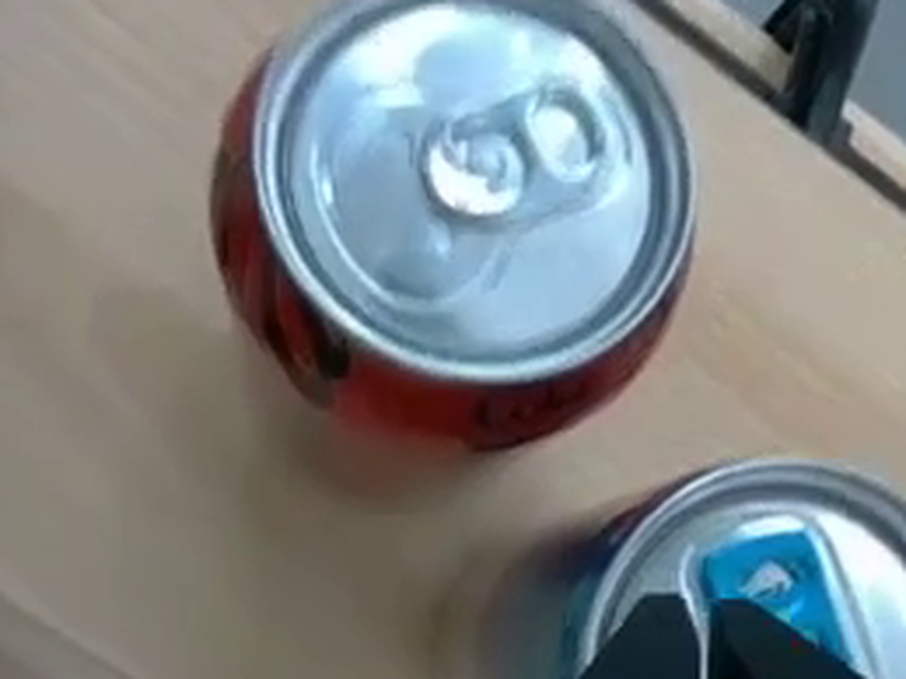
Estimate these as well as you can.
The red Coca-Cola can has a width of 2.4 in.
